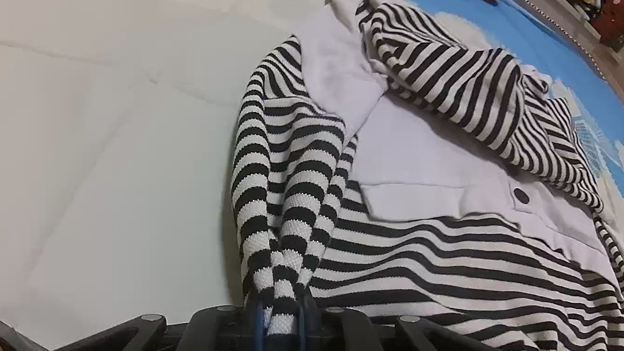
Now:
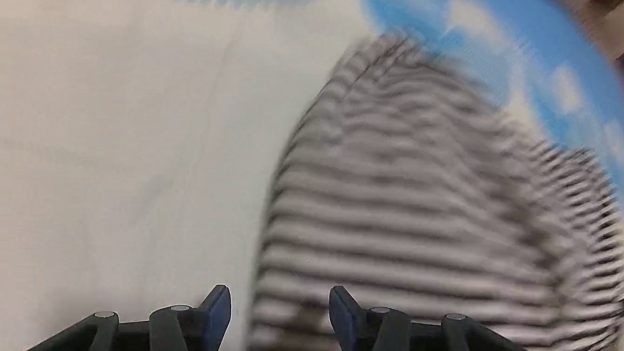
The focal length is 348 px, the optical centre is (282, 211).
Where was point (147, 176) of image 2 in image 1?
[145, 71]
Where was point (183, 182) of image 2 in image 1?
[172, 76]
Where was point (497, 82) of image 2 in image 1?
hidden
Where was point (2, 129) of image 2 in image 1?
[44, 41]
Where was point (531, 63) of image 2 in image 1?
hidden
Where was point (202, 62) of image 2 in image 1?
[205, 17]
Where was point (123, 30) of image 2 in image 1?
out of view
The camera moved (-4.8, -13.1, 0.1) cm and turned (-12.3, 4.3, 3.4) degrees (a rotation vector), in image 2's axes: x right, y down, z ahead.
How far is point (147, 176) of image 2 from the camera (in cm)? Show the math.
Same point in image 1: (145, 71)
Lens distortion: too large to triangulate
Depth ≈ 20.5 cm
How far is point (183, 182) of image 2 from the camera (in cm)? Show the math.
Same point in image 1: (172, 76)
Lens distortion: too large to triangulate
Depth ≈ 21.1 cm
